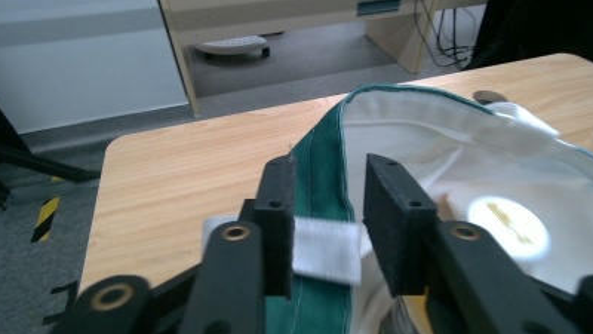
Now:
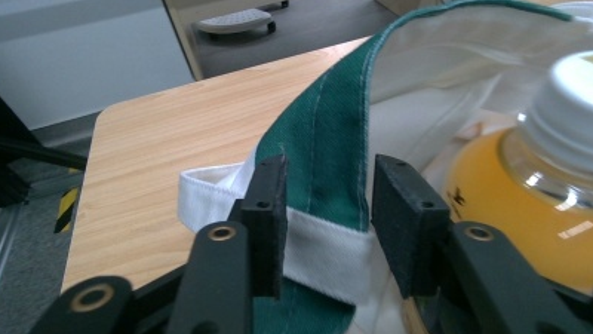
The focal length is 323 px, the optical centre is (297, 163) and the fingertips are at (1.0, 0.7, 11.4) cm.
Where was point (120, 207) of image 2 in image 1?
[129, 238]
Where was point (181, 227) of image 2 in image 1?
[184, 261]
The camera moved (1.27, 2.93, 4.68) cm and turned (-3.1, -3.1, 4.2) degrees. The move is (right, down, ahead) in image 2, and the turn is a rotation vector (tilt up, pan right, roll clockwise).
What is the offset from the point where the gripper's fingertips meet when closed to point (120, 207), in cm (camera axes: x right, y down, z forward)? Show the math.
Same point in image 1: (129, 238)
Lens distortion: small
Corrected for the turn = (129, 238) rotated by (3.1, 3.1, -4.2) degrees = (157, 229)
Shift in x = 157 - 120 = 37 px
Pixels from centre = 157 - 297 = -140 px
Depth = (focal length * move right - pixels from centre * move ahead) / shift = (323 * 1.27 - (-140) * 4.68) / 37 = (410.21 - (-655.2)) / 37 = 1065.41 / 37 = 28.8 cm
Right of the camera = (x - centre x) * depth / focal length = (120 - 297) * 28.8 / 323 = -15.8 cm
Down from the camera = (y - centre y) * depth / focal length = (207 - 163) * 28.8 / 323 = 3.9 cm
From the fingertips = (right, down, depth) - fingertips = (-15.8, 3.9, 28.8) - (1.0, 0.7, 11.4) = (-16.8, 3.2, 17.4) cm
Would closing now pinch that exact spot? no
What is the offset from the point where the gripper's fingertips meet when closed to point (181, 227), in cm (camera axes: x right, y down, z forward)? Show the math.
Same point in image 1: (184, 261)
Lens distortion: small
Corrected for the turn = (184, 261) rotated by (3.1, 3.1, -4.2) degrees = (211, 248)
Shift in x = 211 - 181 = 30 px
Pixels from centre = 211 - 297 = -86 px
Depth = (focal length * move right - pixels from centre * move ahead) / shift = (323 * 1.27 - (-86) * 4.68) / 30 = (410.21 - (-402.48)) / 30 = 812.69 / 30 = 27.1 cm
Right of the camera = (x - centre x) * depth / focal length = (181 - 297) * 27.1 / 323 = -9.7 cm
Down from the camera = (y - centre y) * depth / focal length = (227 - 163) * 27.1 / 323 = 5.4 cm
From the fingertips = (right, down, depth) - fingertips = (-9.7, 5.4, 27.1) - (1.0, 0.7, 11.4) = (-10.7, 4.7, 15.7) cm
Would closing now pinch that exact spot? no
